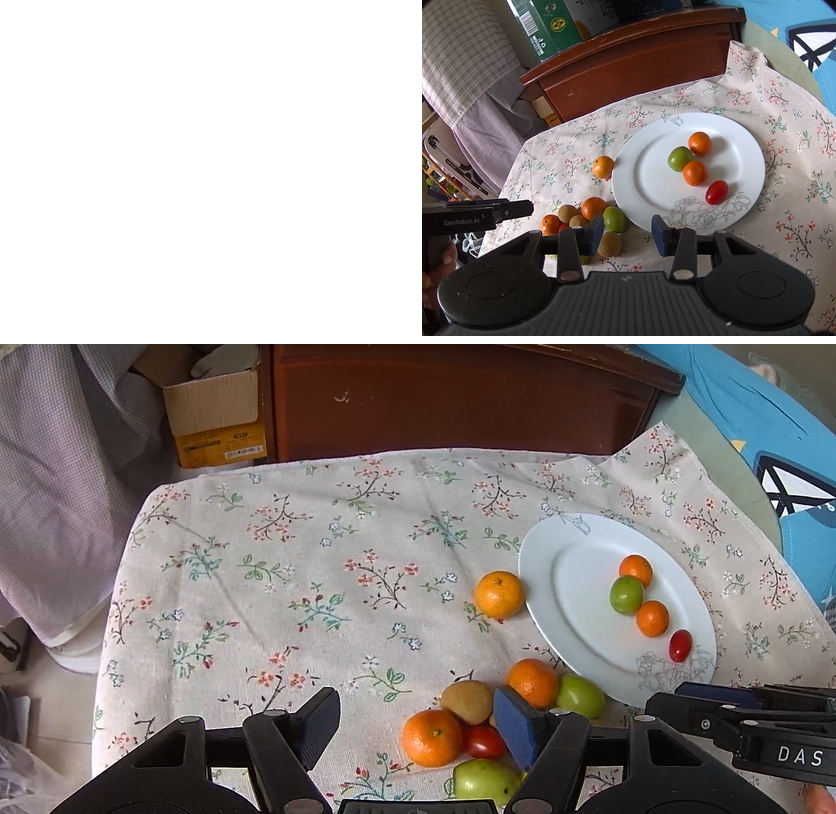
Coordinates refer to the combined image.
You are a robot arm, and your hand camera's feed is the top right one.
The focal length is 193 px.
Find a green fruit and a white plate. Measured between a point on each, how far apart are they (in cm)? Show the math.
Green fruit: pixel (679, 158), depth ≈ 22.7 cm
White plate: pixel (750, 144), depth ≈ 21.4 cm
Difference across the image ≈ 10.2 cm
Depth difference = 22.7 − 21.4 = 1.3 cm
Distance = √(difference across the image² + depth difference²) = √(10.2² + 1.3²) = 10.3 cm
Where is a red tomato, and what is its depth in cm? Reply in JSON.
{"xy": [716, 191], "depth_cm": 18.9}
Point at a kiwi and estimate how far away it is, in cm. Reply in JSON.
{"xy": [609, 244], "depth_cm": 19.7}
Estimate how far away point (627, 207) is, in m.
0.227
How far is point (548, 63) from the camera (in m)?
0.325
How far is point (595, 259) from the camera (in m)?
0.210
